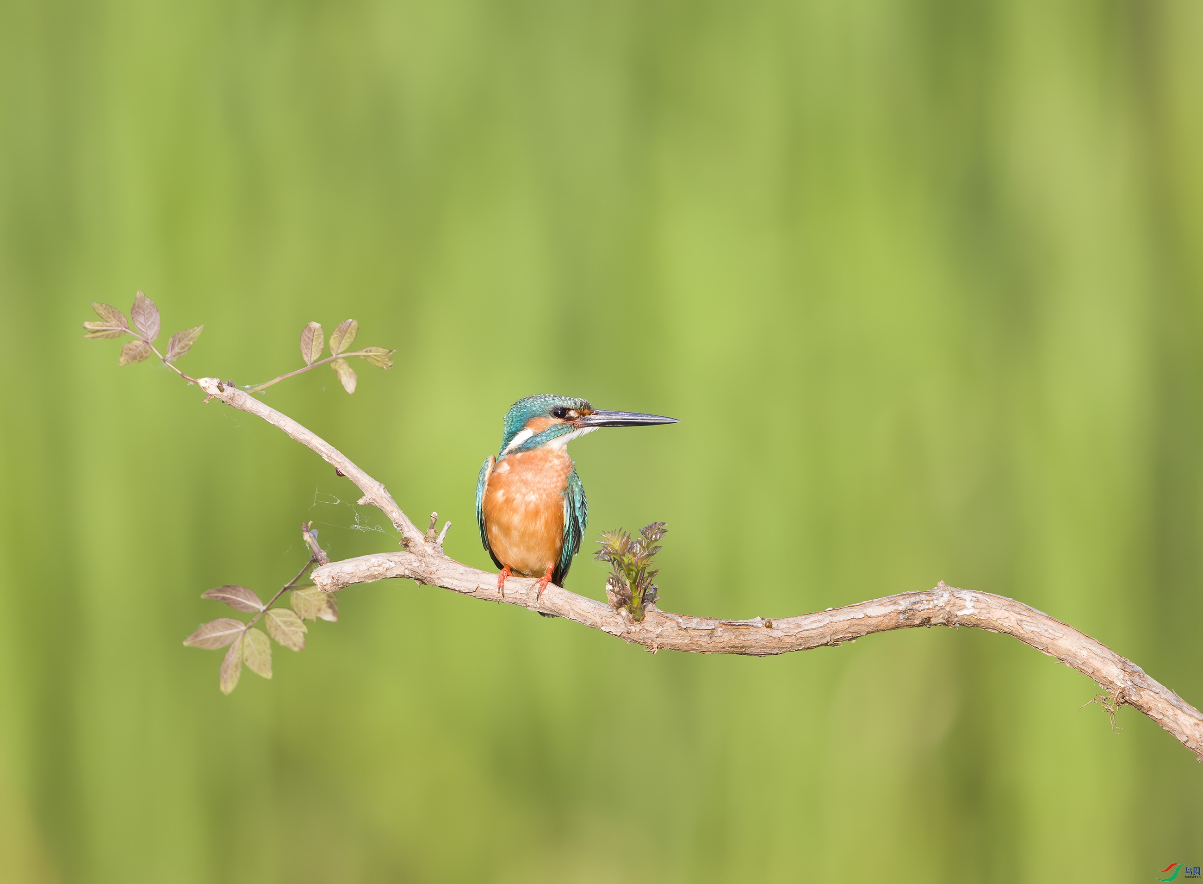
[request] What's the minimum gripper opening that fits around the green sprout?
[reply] Around 0.027 m.
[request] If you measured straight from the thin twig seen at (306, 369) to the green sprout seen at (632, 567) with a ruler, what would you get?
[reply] Around 0.147 m.
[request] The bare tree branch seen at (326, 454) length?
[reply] Around 0.108 m.
